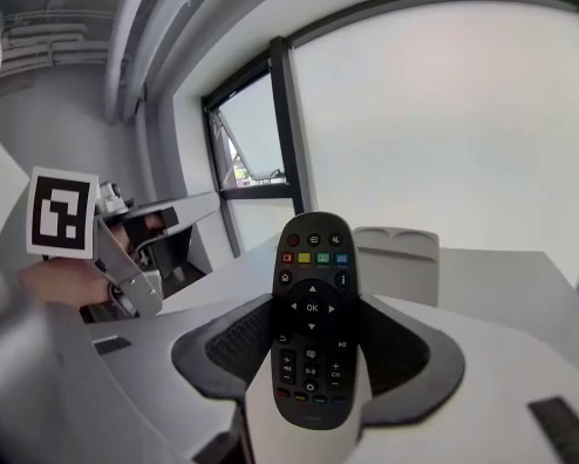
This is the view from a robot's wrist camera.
Input: In this picture, how far from the camera is the black remote control?
Output: 4.1 in
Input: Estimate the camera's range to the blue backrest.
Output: no blue backrest visible
